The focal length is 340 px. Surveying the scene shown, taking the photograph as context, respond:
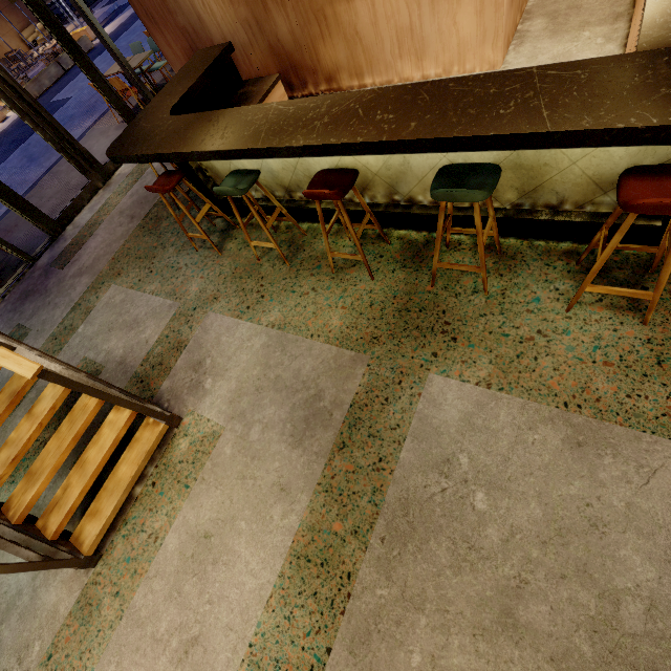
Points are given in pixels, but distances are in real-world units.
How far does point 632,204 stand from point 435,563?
2204mm

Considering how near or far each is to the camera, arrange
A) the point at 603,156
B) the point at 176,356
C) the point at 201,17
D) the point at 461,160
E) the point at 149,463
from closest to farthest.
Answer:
the point at 603,156
the point at 461,160
the point at 149,463
the point at 176,356
the point at 201,17

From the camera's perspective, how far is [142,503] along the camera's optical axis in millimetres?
2871

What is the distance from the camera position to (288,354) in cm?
310

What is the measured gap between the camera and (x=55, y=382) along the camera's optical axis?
220cm

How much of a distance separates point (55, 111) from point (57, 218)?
10.6m

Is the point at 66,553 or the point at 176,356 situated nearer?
the point at 66,553

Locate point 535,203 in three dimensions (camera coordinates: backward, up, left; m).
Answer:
(-2.64, 1.04, -1.57)

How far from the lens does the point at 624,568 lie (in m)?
1.73

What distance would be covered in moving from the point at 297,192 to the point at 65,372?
109 inches

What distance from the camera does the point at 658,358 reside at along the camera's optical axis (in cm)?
212

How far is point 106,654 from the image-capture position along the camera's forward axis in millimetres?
2387

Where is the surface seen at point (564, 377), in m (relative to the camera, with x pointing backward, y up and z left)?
(-2.24, -0.28, -1.53)

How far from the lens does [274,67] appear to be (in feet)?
17.2

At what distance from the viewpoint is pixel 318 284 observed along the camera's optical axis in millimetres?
3389

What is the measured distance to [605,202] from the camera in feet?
7.91

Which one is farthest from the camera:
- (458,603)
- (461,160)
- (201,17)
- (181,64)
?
(181,64)

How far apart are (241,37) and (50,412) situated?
565 centimetres

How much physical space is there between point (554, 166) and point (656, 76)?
2.29 feet

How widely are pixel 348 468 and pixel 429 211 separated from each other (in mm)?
2313

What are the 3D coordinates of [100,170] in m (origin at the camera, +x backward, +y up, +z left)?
(-6.42, 3.16, 4.50)

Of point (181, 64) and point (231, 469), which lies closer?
point (231, 469)

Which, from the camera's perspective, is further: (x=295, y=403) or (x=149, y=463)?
(x=149, y=463)
